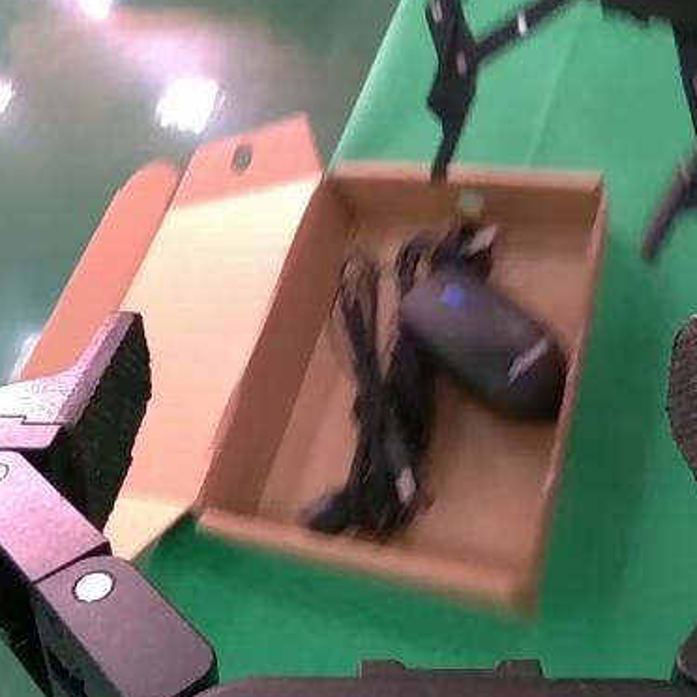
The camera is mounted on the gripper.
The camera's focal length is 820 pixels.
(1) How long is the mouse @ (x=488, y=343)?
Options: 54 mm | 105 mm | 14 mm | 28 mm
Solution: 105 mm
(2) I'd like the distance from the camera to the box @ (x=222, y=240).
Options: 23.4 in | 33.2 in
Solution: 23.4 in
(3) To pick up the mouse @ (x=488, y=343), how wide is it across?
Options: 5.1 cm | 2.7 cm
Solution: 5.1 cm
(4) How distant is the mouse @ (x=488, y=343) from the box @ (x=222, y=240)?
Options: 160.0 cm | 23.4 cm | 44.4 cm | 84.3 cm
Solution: 23.4 cm
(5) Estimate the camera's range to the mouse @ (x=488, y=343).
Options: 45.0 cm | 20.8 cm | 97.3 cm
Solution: 45.0 cm
